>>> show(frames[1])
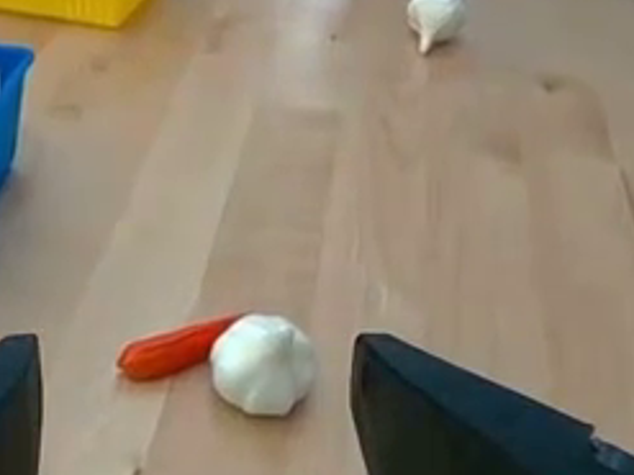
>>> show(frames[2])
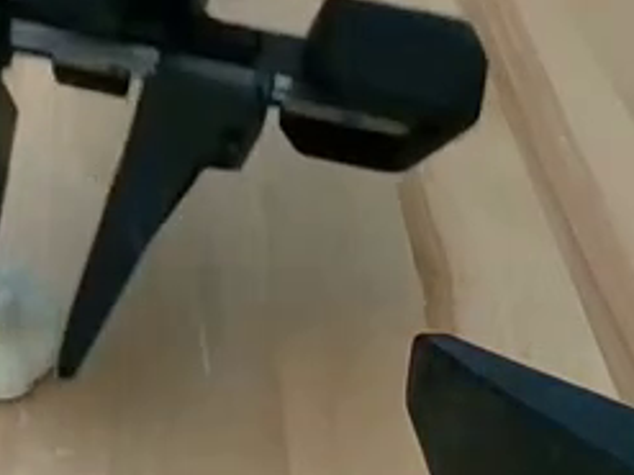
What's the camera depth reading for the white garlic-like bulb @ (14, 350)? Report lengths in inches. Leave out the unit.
8.9
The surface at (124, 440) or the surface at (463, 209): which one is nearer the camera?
surface at (124, 440)
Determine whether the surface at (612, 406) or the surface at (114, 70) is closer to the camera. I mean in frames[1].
surface at (612, 406)
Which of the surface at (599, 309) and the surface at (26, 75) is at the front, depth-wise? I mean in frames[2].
surface at (599, 309)
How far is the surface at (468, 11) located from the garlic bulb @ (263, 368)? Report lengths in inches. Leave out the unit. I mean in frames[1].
14.9
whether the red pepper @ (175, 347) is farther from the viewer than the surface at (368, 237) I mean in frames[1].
No
